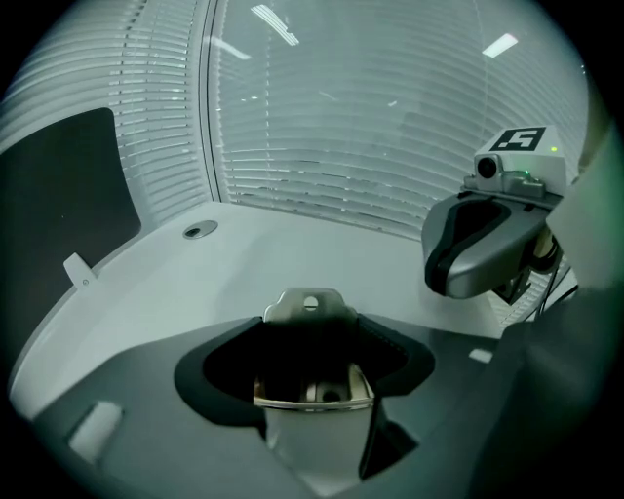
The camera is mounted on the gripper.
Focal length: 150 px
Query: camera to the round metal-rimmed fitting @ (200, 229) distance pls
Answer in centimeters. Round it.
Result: ~25 centimeters
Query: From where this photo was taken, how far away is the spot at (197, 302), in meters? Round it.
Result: ~0.14 meters
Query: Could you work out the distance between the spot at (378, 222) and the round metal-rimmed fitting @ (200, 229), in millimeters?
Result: ~376 millimeters
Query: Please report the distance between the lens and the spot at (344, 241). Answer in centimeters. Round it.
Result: ~22 centimeters
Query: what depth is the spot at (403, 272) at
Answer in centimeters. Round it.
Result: ~17 centimeters
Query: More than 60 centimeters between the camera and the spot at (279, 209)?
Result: no
